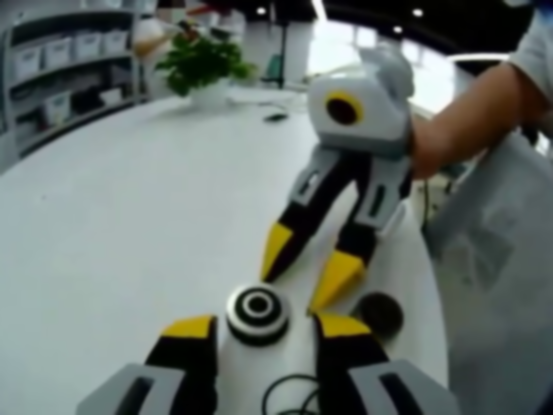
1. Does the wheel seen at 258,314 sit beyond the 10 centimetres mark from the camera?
Yes.
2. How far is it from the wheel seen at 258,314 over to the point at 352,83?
About 16.2 centimetres.
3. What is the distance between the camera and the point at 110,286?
About 13.9 centimetres.
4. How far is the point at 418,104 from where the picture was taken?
About 373.4 centimetres.
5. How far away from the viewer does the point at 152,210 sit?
About 22.8 centimetres.
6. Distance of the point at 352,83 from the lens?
About 12.2 centimetres.
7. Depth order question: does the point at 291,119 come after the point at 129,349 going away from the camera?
Yes.
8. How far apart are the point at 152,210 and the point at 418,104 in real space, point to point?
About 535.2 centimetres.
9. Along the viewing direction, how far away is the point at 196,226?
About 21.7 centimetres.
